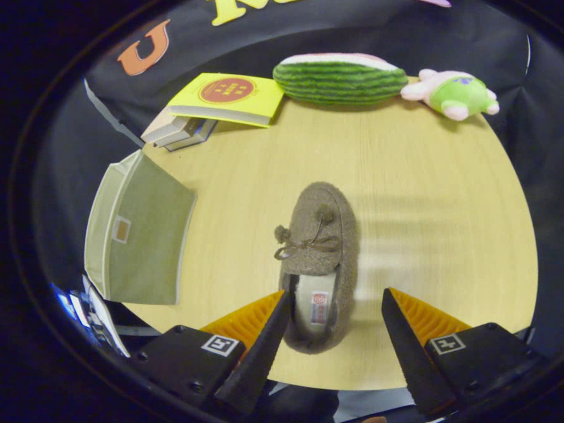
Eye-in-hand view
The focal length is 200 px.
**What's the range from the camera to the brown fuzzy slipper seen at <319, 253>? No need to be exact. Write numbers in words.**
eight inches

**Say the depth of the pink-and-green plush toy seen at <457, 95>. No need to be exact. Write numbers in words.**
eight inches

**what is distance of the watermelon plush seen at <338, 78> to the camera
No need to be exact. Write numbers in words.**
eleven inches

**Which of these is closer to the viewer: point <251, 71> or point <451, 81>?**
point <451, 81>

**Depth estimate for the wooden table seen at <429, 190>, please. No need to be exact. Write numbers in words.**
ten inches

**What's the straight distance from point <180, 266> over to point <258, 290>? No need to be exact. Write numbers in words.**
seven inches

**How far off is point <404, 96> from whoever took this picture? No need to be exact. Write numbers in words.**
twelve inches

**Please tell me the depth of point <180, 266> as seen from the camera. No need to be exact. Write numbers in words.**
fourteen inches

